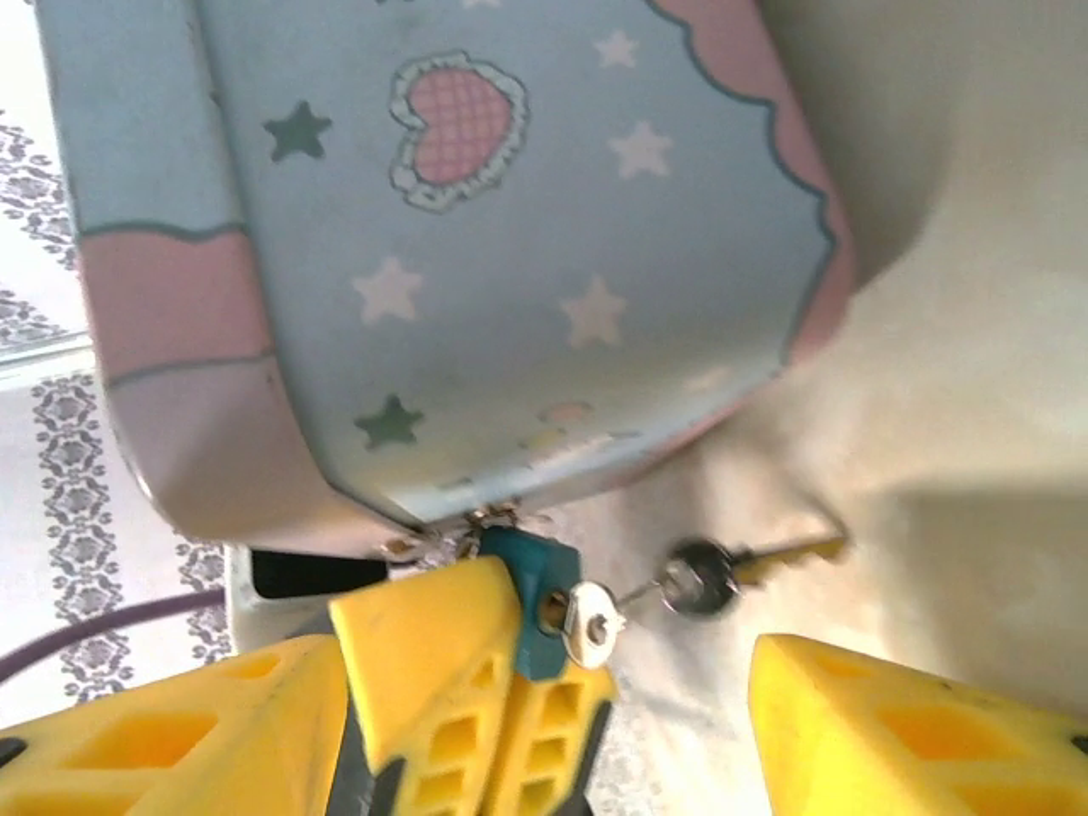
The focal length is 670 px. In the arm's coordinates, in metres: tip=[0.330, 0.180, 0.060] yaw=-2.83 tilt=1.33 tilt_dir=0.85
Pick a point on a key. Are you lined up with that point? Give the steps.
Key: at (590, 624)
Spot straight below the gripper: (859, 570)
Gap right in the image: about -0.010 m
Gap up in the image: about -0.021 m
Image right, in the arm's axes = (cos(yaw), sin(yaw)) = (cos(-2.83), sin(-2.83)) = (-0.952, -0.307)
Image up, in the arm's axes = (-sin(yaw), cos(yaw)) = (0.307, -0.952)
Move = gap right * image right + gap up * image up = -0.010 * (-0.952, -0.307) + (-0.021) * (0.307, -0.952) = (0.003, 0.023) m
Goal = tip + move = (0.330, 0.180) + (0.003, 0.023) = (0.333, 0.203) m
Length of the move = sqrt(0.003^2 + 0.023^2) = 0.023 m
Lined up (within 0.02 m)? 0.023 >= 0.02, so no
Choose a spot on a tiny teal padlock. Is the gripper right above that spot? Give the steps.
Tiny teal padlock: at (538, 595)
Spot straight below the gripper: (859, 570)
Gap right in the image: about -0.017 m
Gap up in the image: about -0.022 m
Image right, in the arm's axes = (cos(yaw), sin(yaw)) = (cos(-2.83), sin(-2.83)) = (-0.952, -0.307)
Image up, in the arm's axes = (-sin(yaw), cos(yaw)) = (0.307, -0.952)
Move = gap right * image right + gap up * image up = -0.017 * (-0.952, -0.307) + (-0.022) * (0.307, -0.952) = (0.009, 0.026) m
Goal = tip + move = (0.330, 0.180) + (0.009, 0.026) = (0.339, 0.206) m
Length of the move = sqrt(0.009^2 + 0.026^2) = 0.028 m
Lined up (within 0.02 m)? 0.028 >= 0.02, so no
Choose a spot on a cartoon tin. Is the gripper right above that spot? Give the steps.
Cartoon tin: at (459, 255)
Spot straight below the gripper: (859, 570)
Gap right in the image: about -0.029 m
Gap up in the image: about 0.051 m
Image right, in the arm's axes = (cos(yaw), sin(yaw)) = (cos(-2.83), sin(-2.83)) = (-0.952, -0.307)
Image up, in the arm's axes = (-sin(yaw), cos(yaw)) = (0.307, -0.952)
Move = gap right * image right + gap up * image up = -0.029 * (-0.952, -0.307) + 0.051 * (0.307, -0.952) = (0.043, -0.040) m
Goal = tip + move = (0.330, 0.180) + (0.043, -0.040) = (0.373, 0.140) m
Length of the move = sqrt(0.043^2 + (-0.040)^2) = 0.059 m
Lined up (within 0.02 m)? 0.059 >= 0.02, so no
